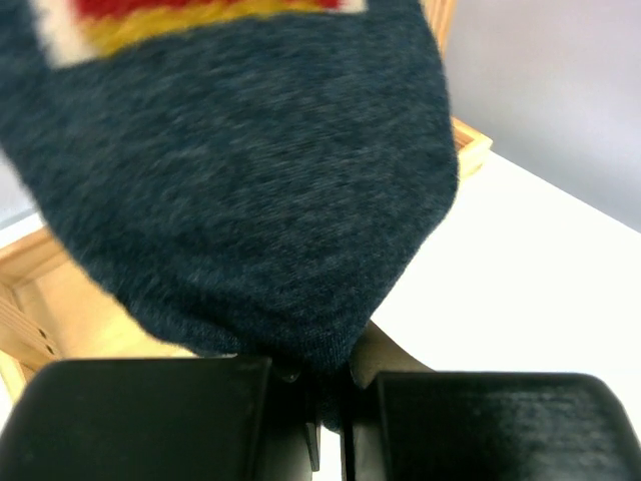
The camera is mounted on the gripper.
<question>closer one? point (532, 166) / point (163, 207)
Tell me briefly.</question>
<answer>Should be point (163, 207).</answer>
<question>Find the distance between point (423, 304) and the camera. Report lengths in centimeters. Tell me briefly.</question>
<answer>41.8 cm or so.</answer>
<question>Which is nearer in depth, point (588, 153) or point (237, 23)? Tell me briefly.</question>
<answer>The nearer one is point (237, 23).</answer>
